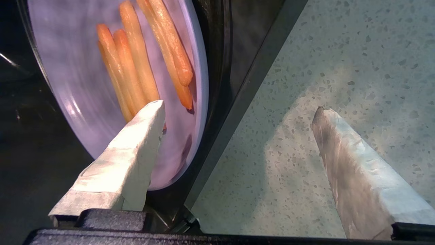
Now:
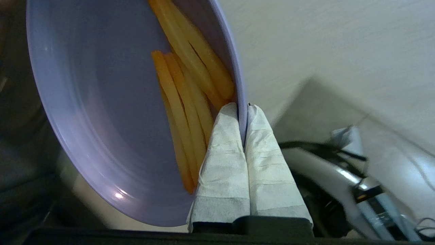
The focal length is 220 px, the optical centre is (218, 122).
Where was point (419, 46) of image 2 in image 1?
out of view
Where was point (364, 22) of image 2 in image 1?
out of view
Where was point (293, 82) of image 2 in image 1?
out of view
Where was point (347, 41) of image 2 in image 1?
out of view
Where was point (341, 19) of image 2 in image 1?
out of view
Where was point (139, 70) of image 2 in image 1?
out of view
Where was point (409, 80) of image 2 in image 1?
out of view
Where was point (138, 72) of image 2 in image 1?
out of view
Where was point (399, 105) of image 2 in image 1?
out of view
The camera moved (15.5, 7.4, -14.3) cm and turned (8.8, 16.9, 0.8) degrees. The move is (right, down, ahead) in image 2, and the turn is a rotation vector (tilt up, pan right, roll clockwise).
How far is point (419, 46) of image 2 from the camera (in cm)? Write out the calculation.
Same point in image 1: out of view, so can't triangulate
Depth by eye ≈ 20.4 cm
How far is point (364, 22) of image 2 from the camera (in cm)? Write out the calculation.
Same point in image 1: out of view, so can't triangulate
Depth by eye ≈ 21.1 cm
